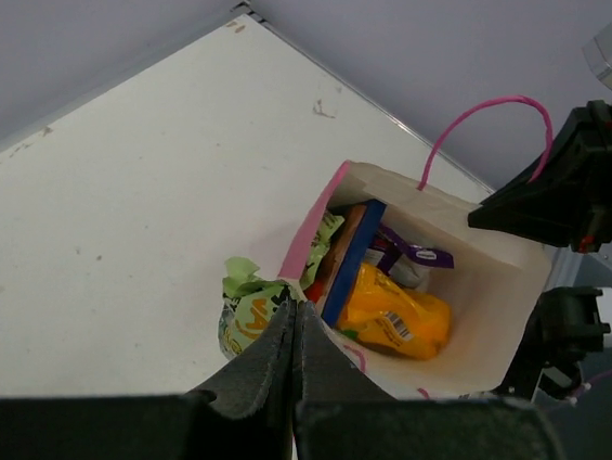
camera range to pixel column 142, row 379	19.4 inches
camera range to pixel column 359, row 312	17.6 inches
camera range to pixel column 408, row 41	29.7 inches
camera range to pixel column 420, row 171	29.9 inches
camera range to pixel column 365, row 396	1.3 inches
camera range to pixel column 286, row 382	3.3 inches
